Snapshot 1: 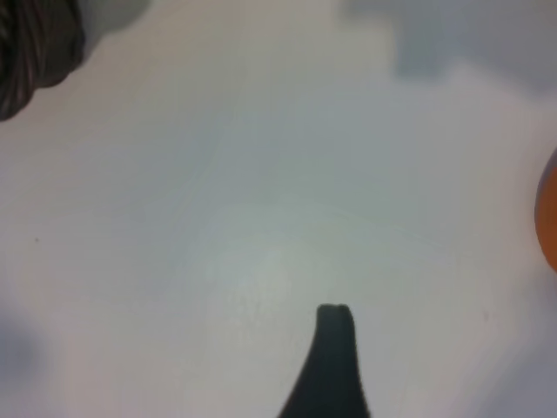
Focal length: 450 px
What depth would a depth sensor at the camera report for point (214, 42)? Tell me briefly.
Approximately 29.1 centimeters.
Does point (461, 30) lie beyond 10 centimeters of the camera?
yes
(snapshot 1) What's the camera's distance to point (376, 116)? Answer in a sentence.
It's roughly 28.1 centimeters from the lens.
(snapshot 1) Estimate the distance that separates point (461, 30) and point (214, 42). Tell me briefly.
Approximately 15.3 centimeters.
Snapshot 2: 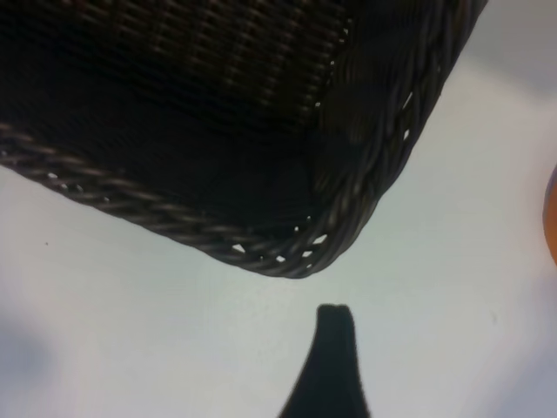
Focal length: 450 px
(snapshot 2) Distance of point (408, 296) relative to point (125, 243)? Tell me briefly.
Best guess: 19.4 centimeters.
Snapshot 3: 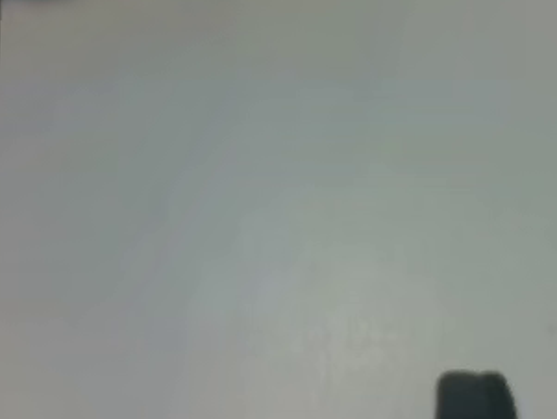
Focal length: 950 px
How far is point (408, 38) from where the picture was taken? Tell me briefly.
Depth: 28.5 centimeters.
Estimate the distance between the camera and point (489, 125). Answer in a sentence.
The depth is 28.3 centimeters.
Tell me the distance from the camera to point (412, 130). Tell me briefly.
28.8 centimeters from the camera.
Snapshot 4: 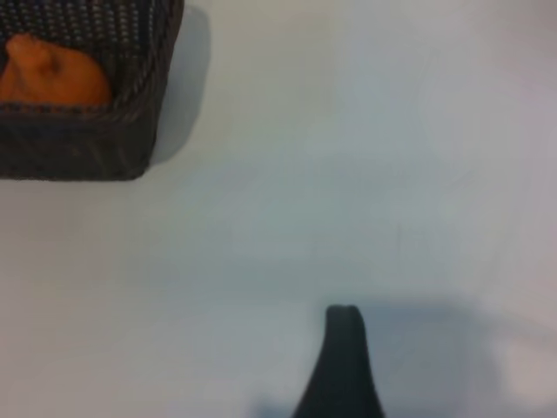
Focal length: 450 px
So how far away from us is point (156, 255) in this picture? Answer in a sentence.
I'd estimate 37.9 centimeters.
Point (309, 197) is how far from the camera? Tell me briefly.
Around 40.7 centimeters.
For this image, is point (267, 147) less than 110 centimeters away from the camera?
yes
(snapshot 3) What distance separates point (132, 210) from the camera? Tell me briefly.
Close to 31.1 centimeters.
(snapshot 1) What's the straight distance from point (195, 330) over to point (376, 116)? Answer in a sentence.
I'd say 18.6 centimeters.
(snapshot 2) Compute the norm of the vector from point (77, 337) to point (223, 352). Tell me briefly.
About 10.6 centimeters apart.
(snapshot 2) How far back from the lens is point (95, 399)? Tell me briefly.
Looks like 32.2 centimeters.
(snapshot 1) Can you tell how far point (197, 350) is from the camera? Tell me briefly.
30.6 centimeters or so.
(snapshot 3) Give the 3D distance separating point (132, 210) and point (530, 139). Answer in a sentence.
They're about 12.8 centimeters apart.
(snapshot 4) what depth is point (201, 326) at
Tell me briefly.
33.8 centimeters, roughly.
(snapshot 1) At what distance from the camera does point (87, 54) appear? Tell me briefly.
Close to 30.2 centimeters.
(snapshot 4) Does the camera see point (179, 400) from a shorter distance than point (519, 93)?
yes
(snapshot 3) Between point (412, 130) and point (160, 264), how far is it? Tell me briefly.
Looks like 9.2 centimeters.
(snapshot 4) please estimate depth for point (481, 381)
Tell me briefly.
Maybe 30.9 centimeters.
